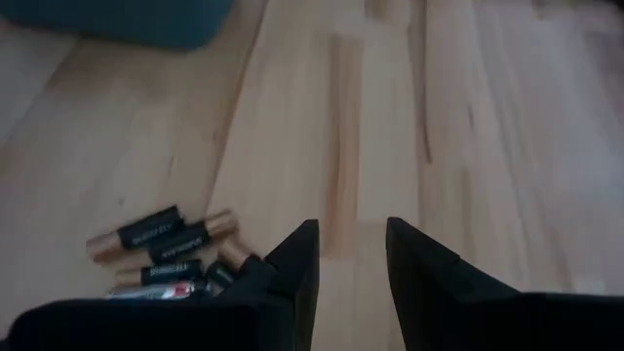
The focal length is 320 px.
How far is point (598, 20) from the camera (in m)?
0.339
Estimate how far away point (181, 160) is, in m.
0.210
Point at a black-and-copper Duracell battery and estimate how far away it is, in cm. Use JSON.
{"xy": [107, 247], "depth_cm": 16.9}
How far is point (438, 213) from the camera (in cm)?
21.1
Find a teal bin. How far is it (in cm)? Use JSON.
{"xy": [172, 23], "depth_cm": 22.8}
